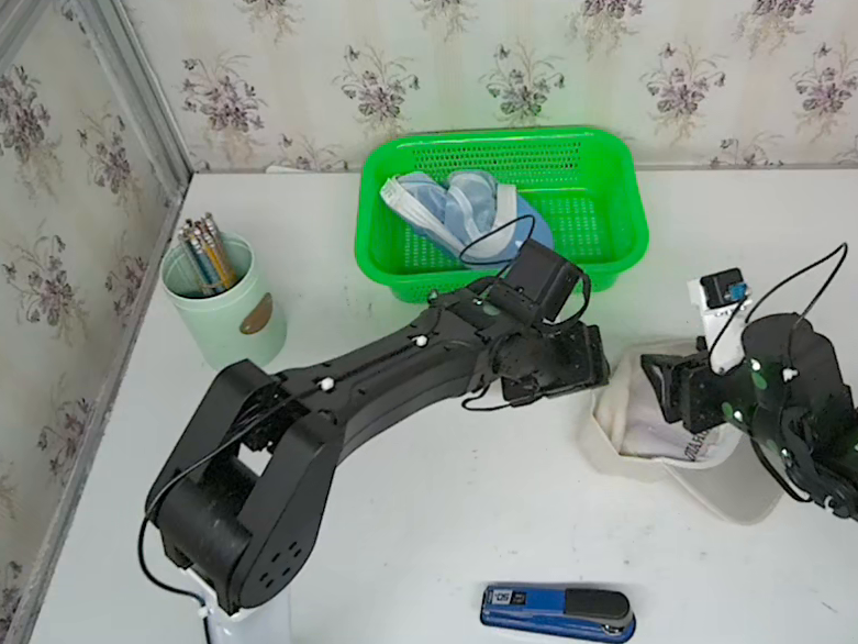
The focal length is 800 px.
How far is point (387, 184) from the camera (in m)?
1.09
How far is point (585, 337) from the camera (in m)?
0.82
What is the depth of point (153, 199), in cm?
119.4
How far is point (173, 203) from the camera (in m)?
1.24
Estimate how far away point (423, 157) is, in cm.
114.9
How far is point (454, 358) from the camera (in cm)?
61.2
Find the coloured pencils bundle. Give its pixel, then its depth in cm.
(210, 259), 92.2 cm
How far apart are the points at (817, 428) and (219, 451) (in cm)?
43.1
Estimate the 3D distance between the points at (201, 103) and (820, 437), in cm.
96.7
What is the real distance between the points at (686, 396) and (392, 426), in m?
0.28
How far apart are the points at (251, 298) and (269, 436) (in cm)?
42.4
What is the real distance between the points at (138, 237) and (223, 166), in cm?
18.3
